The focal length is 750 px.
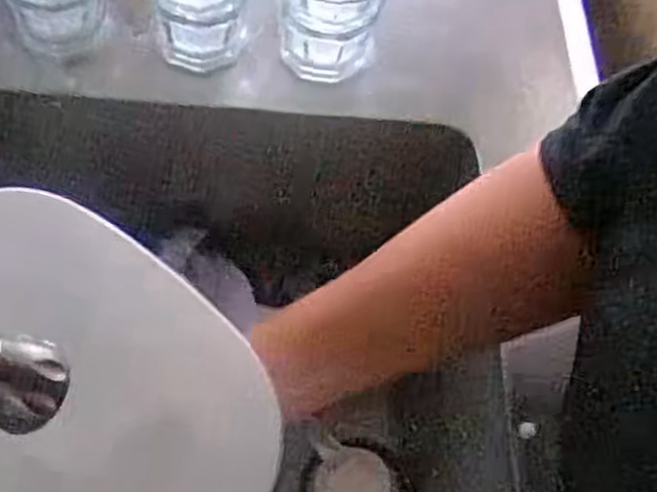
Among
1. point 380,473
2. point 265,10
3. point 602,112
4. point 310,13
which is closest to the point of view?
point 602,112

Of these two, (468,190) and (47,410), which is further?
(468,190)

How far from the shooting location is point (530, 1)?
1.036 metres

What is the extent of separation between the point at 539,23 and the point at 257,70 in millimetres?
585

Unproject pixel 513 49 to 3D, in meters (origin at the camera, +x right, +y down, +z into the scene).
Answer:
(0.269, -0.285, 1.087)

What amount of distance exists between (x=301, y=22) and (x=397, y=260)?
0.675ft

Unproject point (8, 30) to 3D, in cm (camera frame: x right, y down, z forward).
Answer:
(-25.1, -16.9, 56.9)

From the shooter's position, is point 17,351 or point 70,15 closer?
point 17,351

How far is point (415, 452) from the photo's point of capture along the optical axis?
2.226 ft

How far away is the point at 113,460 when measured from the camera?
1.536ft

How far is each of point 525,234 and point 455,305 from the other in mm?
58

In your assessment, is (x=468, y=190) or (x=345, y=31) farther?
(x=345, y=31)

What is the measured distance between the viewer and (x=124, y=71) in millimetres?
594

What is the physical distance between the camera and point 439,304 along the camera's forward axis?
0.447 metres

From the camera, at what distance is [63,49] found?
568 millimetres

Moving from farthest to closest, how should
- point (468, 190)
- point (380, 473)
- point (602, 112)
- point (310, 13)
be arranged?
point (380, 473) → point (310, 13) → point (468, 190) → point (602, 112)

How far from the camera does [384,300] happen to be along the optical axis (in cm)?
44.6

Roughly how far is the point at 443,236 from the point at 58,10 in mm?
332

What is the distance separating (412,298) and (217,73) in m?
0.280

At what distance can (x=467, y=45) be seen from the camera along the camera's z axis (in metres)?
1.089

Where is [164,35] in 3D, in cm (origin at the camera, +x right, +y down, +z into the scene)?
(-12.4, -16.1, 55.9)

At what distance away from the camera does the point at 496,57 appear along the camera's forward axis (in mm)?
1105

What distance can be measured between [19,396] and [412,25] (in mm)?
857
